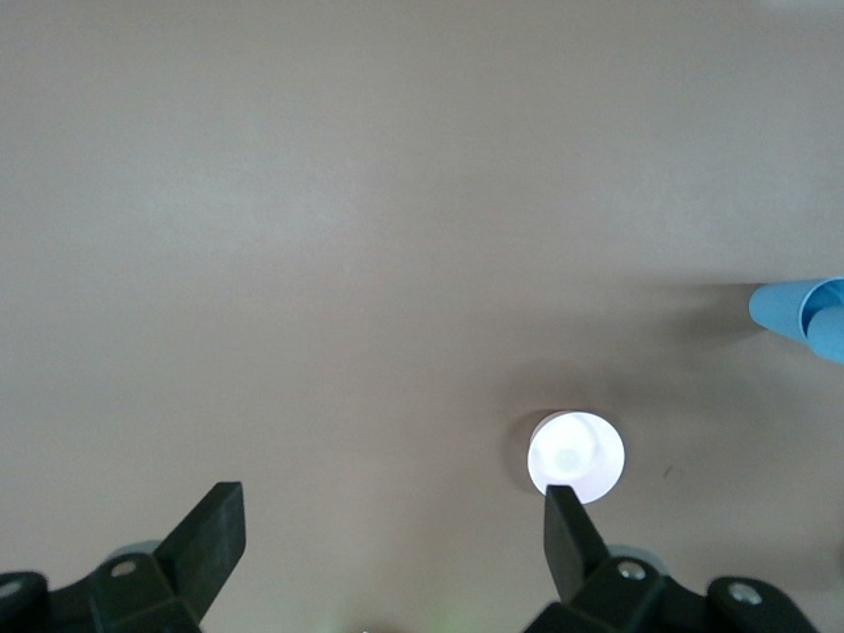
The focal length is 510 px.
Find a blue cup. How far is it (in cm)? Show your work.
Position in the image: (783, 309)
Edges: (795, 280), (801, 342)
Size in pixels = √((801 − 795)² + (342 − 280)²) = 62 px
Actual size ≈ 7.3 cm
Depth = focal length × actual size ÷ size in pixels = 510 × 7.3 ÷ 62 = 60.0 cm
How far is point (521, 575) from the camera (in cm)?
68.9
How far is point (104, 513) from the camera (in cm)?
67.3
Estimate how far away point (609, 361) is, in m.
0.649
